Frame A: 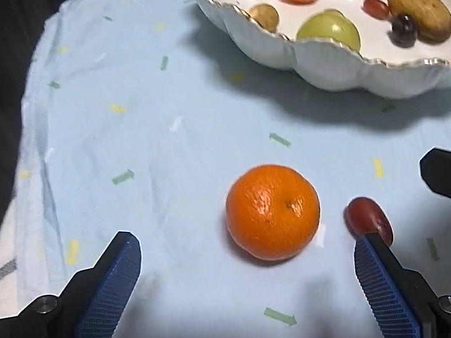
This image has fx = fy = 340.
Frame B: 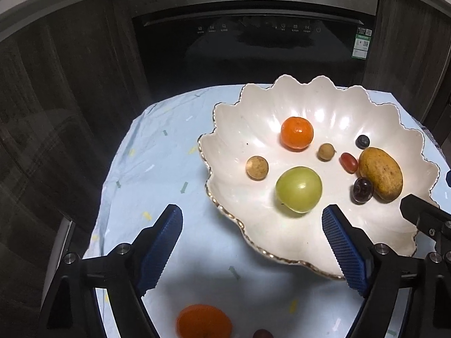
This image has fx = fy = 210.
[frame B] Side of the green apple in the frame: right.
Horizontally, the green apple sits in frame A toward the right.
